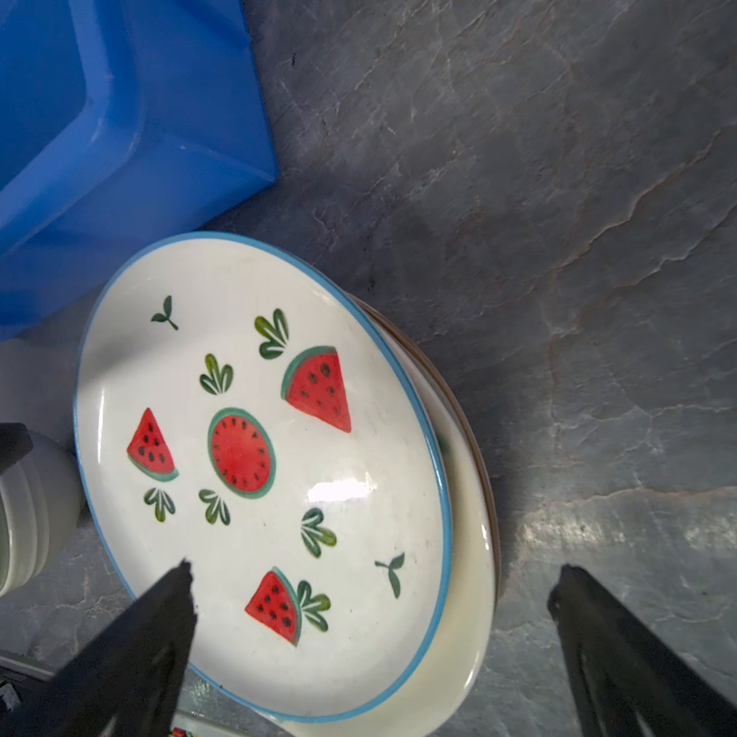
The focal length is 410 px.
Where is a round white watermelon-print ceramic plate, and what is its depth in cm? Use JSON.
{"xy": [260, 459], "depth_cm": 19.0}
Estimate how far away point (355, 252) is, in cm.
20.1
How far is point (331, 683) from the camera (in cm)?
18.4
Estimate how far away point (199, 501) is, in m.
0.213
